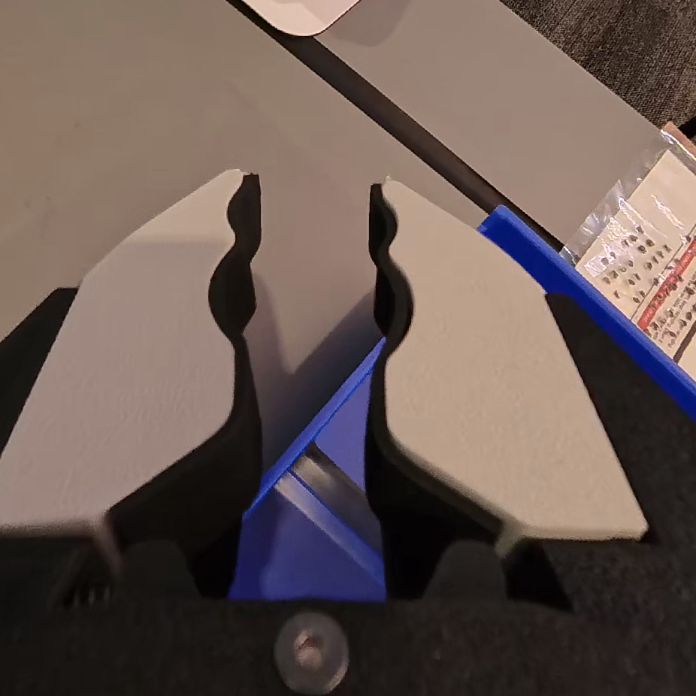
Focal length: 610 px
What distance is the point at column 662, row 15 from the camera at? 1631 mm.
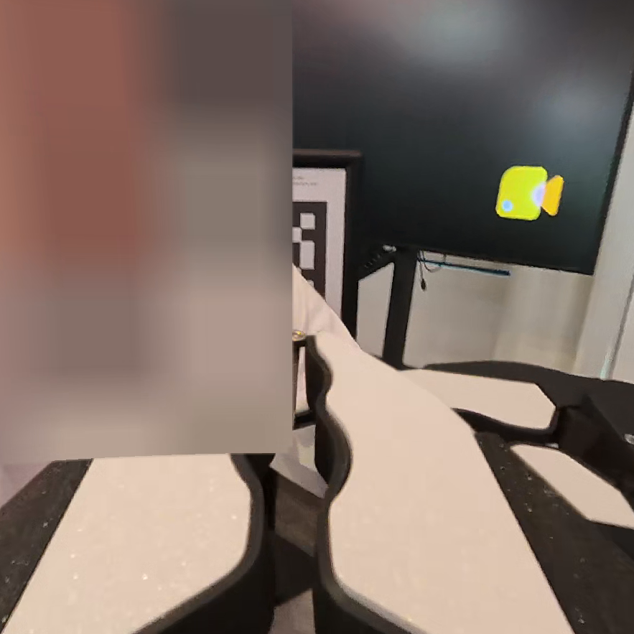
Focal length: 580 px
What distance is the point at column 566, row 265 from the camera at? 1618 mm.
